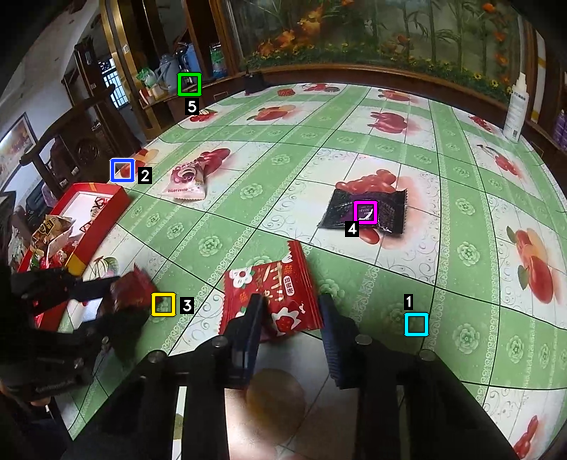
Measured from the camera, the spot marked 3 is 0.144 m away.
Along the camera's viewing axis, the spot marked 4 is 0.147 m out.
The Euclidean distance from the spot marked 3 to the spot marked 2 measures 0.341 m.
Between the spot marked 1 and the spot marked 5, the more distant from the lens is the spot marked 5.
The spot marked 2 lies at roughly 0.314 m from the camera.
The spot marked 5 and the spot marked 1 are 1.941 m apart.
